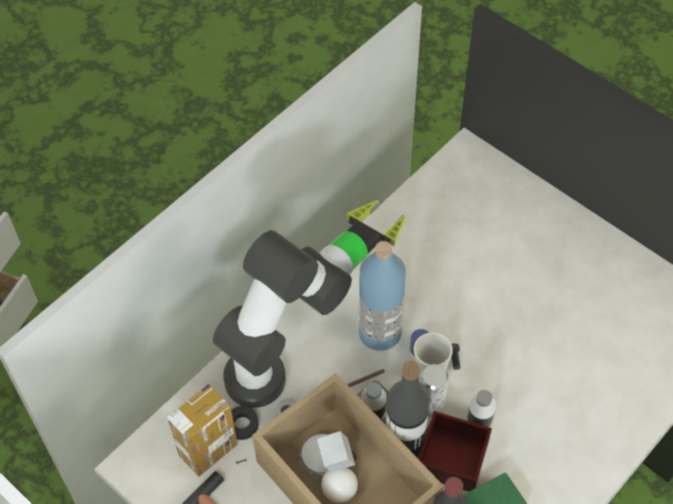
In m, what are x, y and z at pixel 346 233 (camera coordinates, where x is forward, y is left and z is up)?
(2.335, -0.019, 0.037)

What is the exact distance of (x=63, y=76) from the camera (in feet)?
12.961

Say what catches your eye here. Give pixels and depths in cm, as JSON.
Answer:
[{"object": "cup", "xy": [432, 350], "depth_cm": 234.1}, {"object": "bin", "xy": [454, 448], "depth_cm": 227.7}]

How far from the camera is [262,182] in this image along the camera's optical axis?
2.475 meters

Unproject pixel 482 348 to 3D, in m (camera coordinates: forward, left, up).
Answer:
(2.403, -0.297, -0.196)

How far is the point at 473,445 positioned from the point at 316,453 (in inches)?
11.97

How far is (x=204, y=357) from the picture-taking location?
2.748m

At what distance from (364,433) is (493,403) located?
253 millimetres

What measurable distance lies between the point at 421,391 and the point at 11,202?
6.510 feet

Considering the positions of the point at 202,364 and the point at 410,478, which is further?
the point at 202,364

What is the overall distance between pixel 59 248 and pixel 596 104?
72.64 inches

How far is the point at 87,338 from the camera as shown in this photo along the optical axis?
7.511 ft

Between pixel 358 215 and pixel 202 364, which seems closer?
pixel 358 215

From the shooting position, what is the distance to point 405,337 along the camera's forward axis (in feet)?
7.936

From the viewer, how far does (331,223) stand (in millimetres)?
2870

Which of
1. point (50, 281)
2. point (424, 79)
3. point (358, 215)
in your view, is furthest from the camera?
point (424, 79)

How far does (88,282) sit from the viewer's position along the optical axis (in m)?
2.186

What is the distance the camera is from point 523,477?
2248 millimetres
